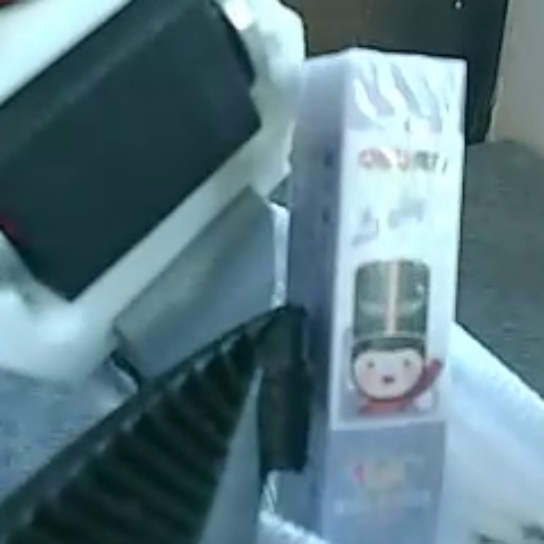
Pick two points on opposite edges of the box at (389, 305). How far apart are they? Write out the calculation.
Actual span ≈ 2.1 cm
Opposite edges: (294, 300), (454, 309)
Span in pixels = √((454 - 294)² + (309 - 300)²) = 160 px
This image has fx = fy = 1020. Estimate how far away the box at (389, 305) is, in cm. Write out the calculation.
Depth = focal length × actual span / span in pixels = 1020 × 2.1 / 160 = 13.4 cm
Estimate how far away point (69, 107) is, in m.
0.107
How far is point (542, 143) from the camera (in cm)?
68.1
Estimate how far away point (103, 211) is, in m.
0.115
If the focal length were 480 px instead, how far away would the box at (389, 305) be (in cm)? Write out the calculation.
Depth = focal length × actual span / span in pixels = 480 × 2.1 / 160 = 6.3 cm
